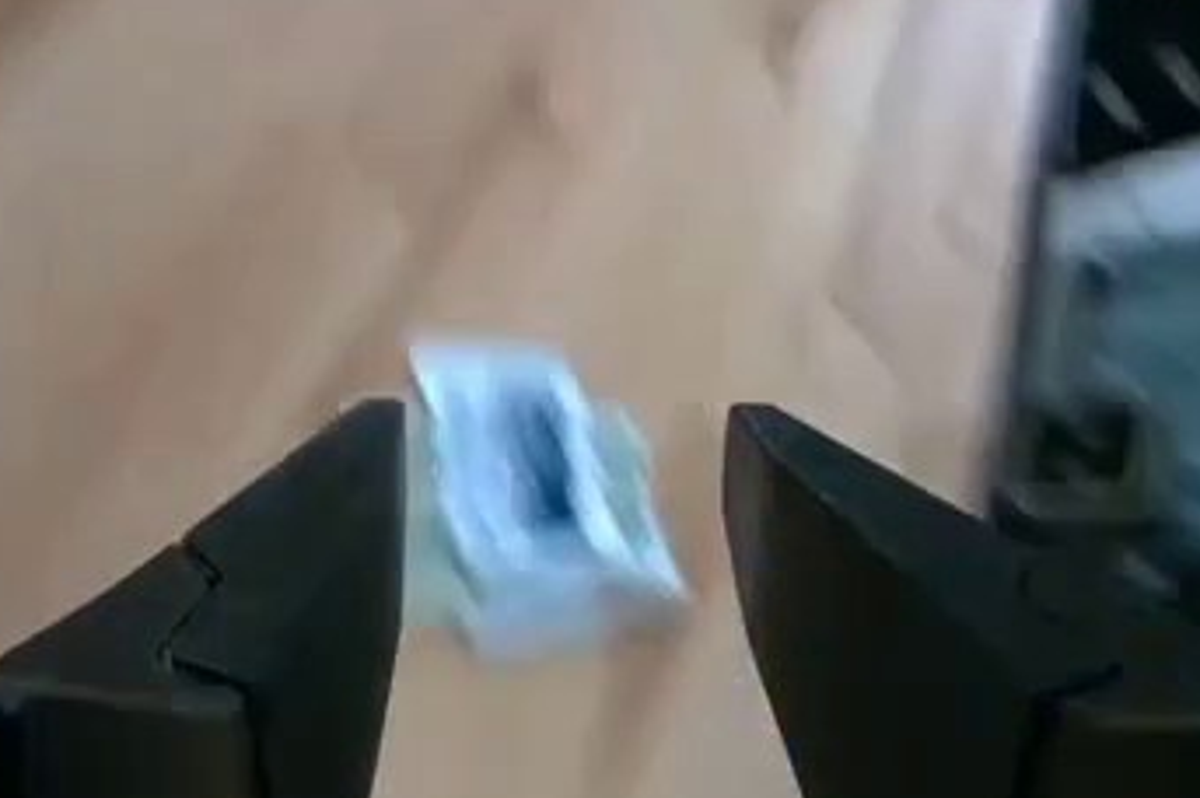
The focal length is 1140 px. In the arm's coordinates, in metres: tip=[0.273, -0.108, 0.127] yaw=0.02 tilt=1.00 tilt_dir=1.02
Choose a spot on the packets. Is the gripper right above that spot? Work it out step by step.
Packets: pixel (537, 505)
Where the gripper would land: (55, 602)
Error right in the picture ≈ 0.104 m
Error up in the picture ≈ 0.030 m
Picture right, in the arm's axes = (cos(yaw), sin(yaw)) = (cos(0.02), sin(0.02)) = (1.000, 0.020)
Picture up, in the arm's axes = (-sin(yaw), cos(yaw)) = (-0.020, 1.000)
Move = error right × picture right + error up × picture up = 0.104 × (1.000, 0.020) + 0.030 × (-0.020, 1.000) = (0.103, 0.032) m
New position = tip + move = (0.273, -0.108) + (0.103, 0.032) = (0.376, -0.076) m
Distance to move = √(0.103² + 0.032²) = 0.108 m
Lined up (within 0.02 m)? 0.108 ≥ 0.02, so no
